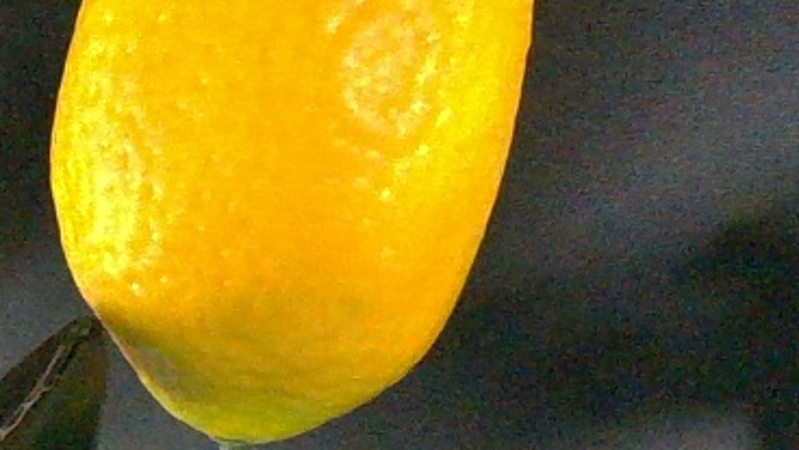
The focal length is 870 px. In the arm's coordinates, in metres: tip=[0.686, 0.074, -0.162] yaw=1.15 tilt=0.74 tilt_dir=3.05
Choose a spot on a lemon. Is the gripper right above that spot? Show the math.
Lemon: pixel (294, 94)
Spot straight below the gripper: (448, 352)
Error right in the image ≈ -0.011 m
Error up in the image ≈ 0.025 m
Image right, in the arm's axes = (cos(yaw), sin(yaw)) = (cos(1.15), sin(1.15)) = (0.408, 0.913)
Image up, in the arm's axes = (-sin(yaw), cos(yaw)) = (-0.913, 0.408)
Move = error right * image right + error up * image up = -0.011 * (0.408, 0.913) + 0.025 * (-0.913, 0.408) = (-0.027, 0.000) m
Target = tip + move = (0.686, 0.074) + (-0.027, 0.000) = (0.659, 0.074) m
Distance to move = sqrt((-0.027)^2 + 0.000^2) = 0.027 m
Lined up (within 0.02 m)? 0.027 >= 0.02, so no
